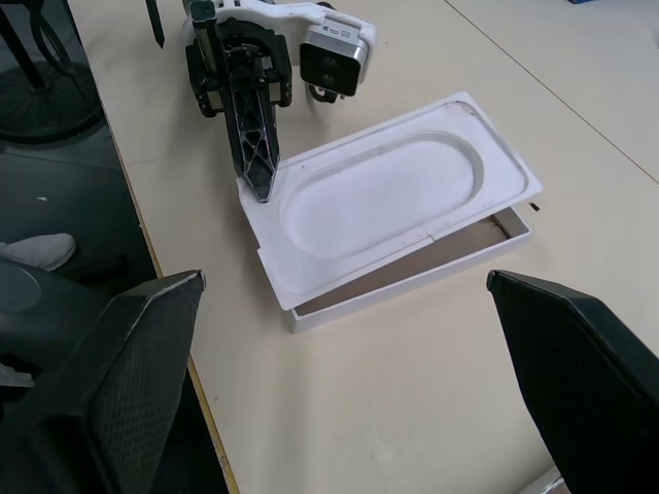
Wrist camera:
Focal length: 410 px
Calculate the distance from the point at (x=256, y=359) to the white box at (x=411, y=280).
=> 0.105 m
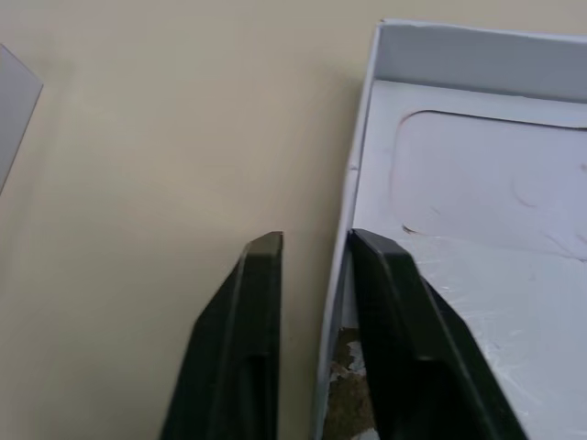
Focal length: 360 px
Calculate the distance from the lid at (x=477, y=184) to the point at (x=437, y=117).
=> 0.026 m
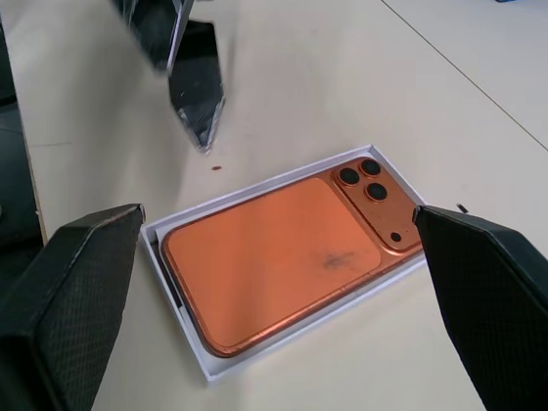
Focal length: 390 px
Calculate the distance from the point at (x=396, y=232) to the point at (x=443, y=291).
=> 0.173 m
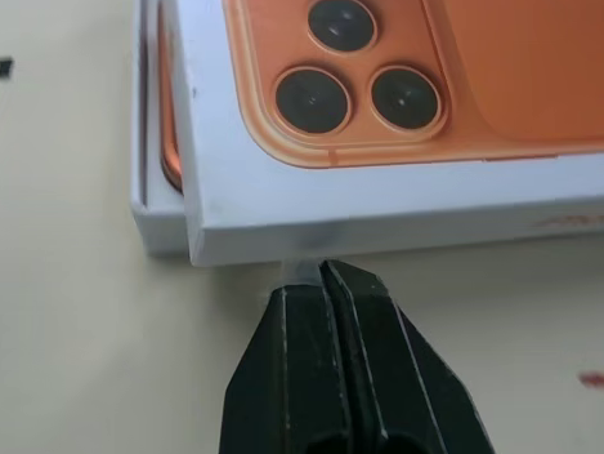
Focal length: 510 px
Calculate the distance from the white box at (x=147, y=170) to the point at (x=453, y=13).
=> 0.078 m
